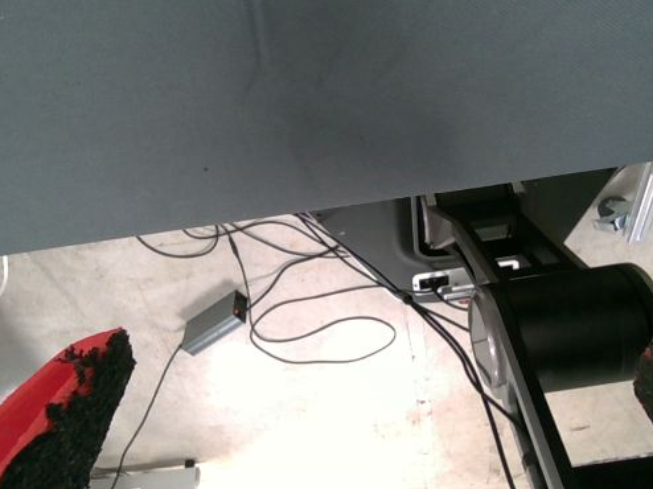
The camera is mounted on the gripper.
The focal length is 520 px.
Operator: Does the camera see the spot at pixel [625, 217] at a greater distance than the spot at pixel [0, 217]? Write 1 for yes and 0 for no.
Robot: 1
Operator: What's the as-the-crow-flies distance from the spot at pixel [477, 128] to the spot at pixel [436, 471]?
Robot: 83.6 in.
Operator: What's the depth of the spot at pixel [438, 29] in this frame?
Robot: 7.6 in.
Operator: I want the one farther from the camera, the spot at pixel [352, 21] or the spot at pixel [477, 128].
Robot: The spot at pixel [477, 128].
Operator: how far is the spot at pixel [296, 93] from the spot at pixel [438, 29] in real life
Robot: 2.3 in.
Operator: How far is the spot at pixel [436, 471] beyond the spot at pixel [296, 93] as seen from the camera?
Robot: 73.6 in.
Operator: What distance is there between the spot at pixel [352, 21] and the spot at pixel [0, 217]?
Robot: 6.9 in.
